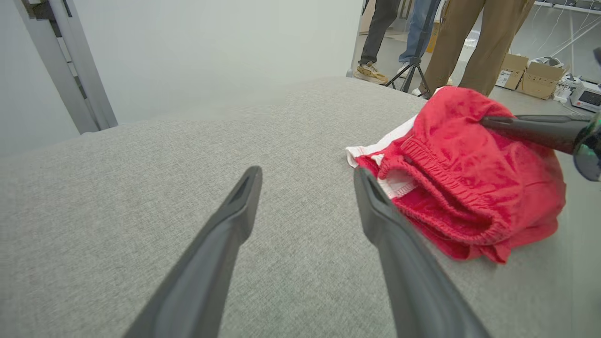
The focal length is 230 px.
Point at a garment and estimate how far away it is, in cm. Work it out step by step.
Location: (464, 187)
Edge pixels: (413, 120), (537, 241)
Span in the image = √((537 − 413)² + (241 − 120)²) = 173 px
Real span ≈ 14.6 cm
Depth = focal length × real span / span in the image = 230 × 14.6 / 173 = 19.4 cm
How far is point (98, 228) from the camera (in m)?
0.150
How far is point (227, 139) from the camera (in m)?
0.258
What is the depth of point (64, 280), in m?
0.122
